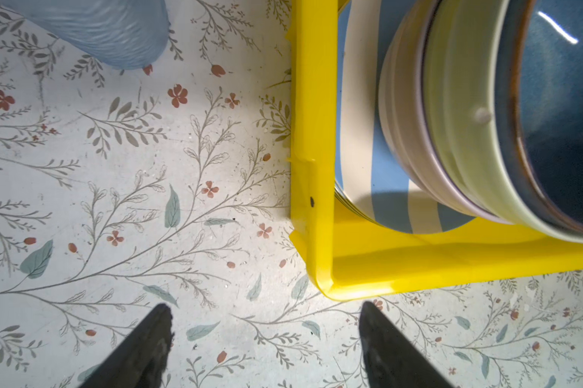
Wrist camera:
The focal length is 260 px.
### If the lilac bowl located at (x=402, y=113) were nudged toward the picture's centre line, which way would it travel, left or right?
left

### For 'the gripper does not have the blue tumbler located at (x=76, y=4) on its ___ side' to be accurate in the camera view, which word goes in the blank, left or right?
right

